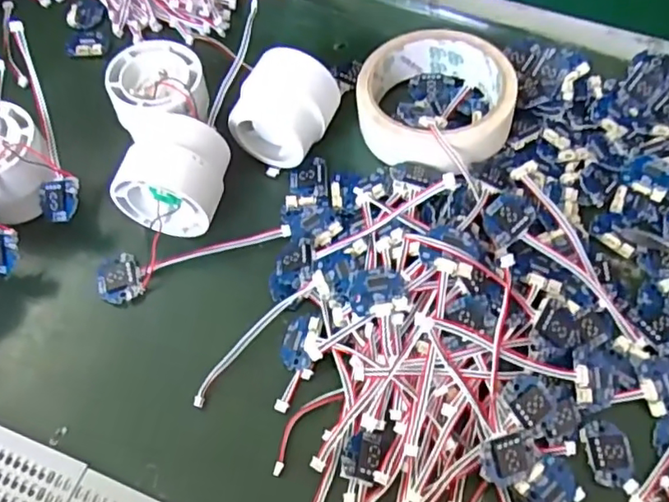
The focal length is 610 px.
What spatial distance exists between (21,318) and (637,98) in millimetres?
394

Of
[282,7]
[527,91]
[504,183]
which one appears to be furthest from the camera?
[282,7]

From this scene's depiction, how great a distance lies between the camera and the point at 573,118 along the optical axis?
0.39 meters

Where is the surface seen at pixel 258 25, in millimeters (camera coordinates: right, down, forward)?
(-54, -161, 436)

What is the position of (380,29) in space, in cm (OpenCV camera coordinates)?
(3.3, -15.8, 43.3)

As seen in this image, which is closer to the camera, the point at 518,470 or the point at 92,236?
the point at 518,470

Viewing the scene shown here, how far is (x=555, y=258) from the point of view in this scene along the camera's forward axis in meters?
0.33

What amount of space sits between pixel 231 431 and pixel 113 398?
6.3 centimetres

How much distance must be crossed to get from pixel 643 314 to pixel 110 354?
0.28 meters

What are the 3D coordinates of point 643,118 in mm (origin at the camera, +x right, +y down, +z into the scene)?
(198, -85, 390)

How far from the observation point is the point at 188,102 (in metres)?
0.34

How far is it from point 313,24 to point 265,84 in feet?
0.34

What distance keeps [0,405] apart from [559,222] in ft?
1.01

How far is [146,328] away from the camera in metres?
0.33

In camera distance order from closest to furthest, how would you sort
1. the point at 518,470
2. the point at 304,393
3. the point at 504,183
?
the point at 518,470, the point at 304,393, the point at 504,183

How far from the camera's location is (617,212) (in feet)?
1.18

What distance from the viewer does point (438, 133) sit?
1.130ft

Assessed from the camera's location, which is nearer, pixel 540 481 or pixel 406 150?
pixel 540 481

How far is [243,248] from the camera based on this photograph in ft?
1.15

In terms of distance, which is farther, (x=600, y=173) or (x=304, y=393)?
(x=600, y=173)

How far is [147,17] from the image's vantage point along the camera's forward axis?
0.44 metres

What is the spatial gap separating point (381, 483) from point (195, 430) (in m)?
0.10

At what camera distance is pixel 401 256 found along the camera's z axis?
1.023ft
